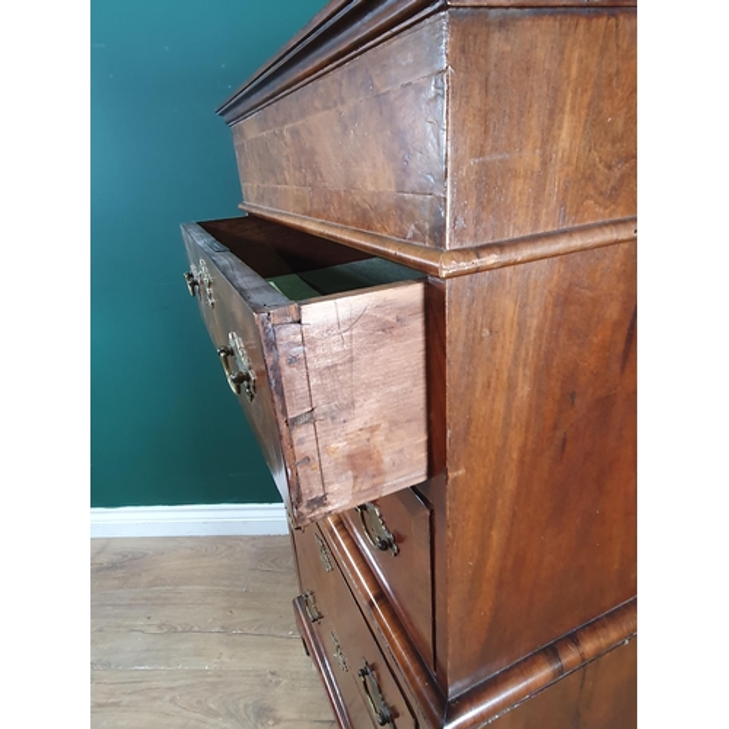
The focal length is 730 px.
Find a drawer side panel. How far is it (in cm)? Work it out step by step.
Pixel: (366, 394)
Edges: (360, 502), (372, 289)
Size in pixels = √((372 − 360)² + (502 − 289)²) = 213 px
Real size ≈ 22.5 cm
Depth = focal length × real size ÷ size in pixels = 730 × 22.5 ÷ 213 = 77.1 cm
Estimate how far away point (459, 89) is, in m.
0.687
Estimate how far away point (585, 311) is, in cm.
83.9
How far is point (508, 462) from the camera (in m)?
0.868
